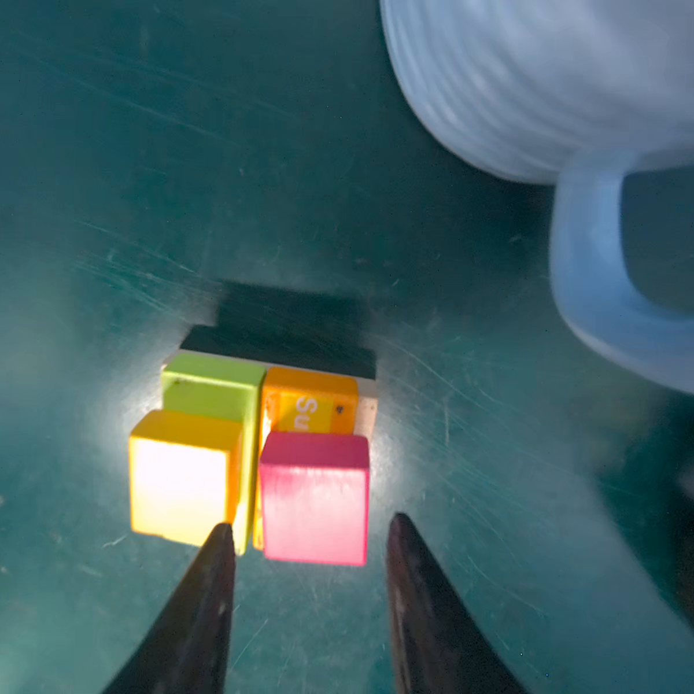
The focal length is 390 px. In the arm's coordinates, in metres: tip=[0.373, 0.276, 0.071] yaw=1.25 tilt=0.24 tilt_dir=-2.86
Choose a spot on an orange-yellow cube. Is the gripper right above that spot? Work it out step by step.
Orange-yellow cube: at (186, 449)
Where the gripper would land: (300, 506)
Offset right in the picture ≈ -0.032 m
Offset up in the picture ≈ 0.013 m
Picture right, in the arm's axes = (cos(yaw), sin(yaw)) = (cos(1.25), sin(1.25)) = (0.315, 0.949)
Picture up, in the arm's axes = (-sin(yaw), cos(yaw)) = (-0.949, 0.315)
Move = offset right * picture right + offset up * picture up = -0.032 * (0.315, 0.949) + 0.013 * (-0.949, 0.315) = (-0.022, -0.026) m
Target = tip + move = (0.373, 0.276) + (-0.022, -0.026) = (0.351, 0.250) m
Length of the move = sqrt((-0.022)^2 + (-0.026)^2) = 0.034 m
Lined up (within 0.02 m)? 0.034 >= 0.02, so no
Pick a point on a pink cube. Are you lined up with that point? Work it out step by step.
Pink cube: at (313, 468)
Where the gripper would land: (300, 506)
Offset right in the picture ≈ 0.004 m
Offset up in the picture ≈ 0.011 m
Picture right, in the arm's axes = (cos(yaw), sin(yaw)) = (cos(1.25), sin(1.25)) = (0.315, 0.949)
Picture up, in the arm's axes = (-sin(yaw), cos(yaw)) = (-0.949, 0.315)
Move = offset right * picture right + offset up * picture up = 0.004 * (0.315, 0.949) + 0.011 * (-0.949, 0.315) = (-0.009, 0.007) m
Target = tip + move = (0.373, 0.276) + (-0.009, 0.007) = (0.364, 0.283) m
Length of the move = sqrt((-0.009)^2 + 0.007^2) = 0.011 m
Lined up (within 0.02 m)? 0.011 < 0.02, so yes
